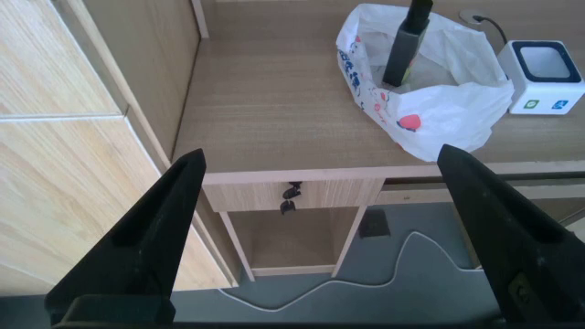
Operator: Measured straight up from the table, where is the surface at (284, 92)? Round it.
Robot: Roughly 0 in.
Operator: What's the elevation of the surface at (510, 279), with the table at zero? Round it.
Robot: Roughly 11 in.
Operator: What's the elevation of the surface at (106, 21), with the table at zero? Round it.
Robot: Roughly 8 in.
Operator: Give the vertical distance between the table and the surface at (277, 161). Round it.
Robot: Roughly 0 in.
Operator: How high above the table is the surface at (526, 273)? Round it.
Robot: Roughly 11 in.
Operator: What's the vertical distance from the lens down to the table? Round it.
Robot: Roughly 14 in.
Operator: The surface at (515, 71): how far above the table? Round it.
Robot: Roughly 2 in.
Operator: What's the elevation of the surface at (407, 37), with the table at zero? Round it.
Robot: Roughly 4 in.
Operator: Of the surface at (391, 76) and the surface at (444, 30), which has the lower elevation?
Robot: The surface at (391, 76).
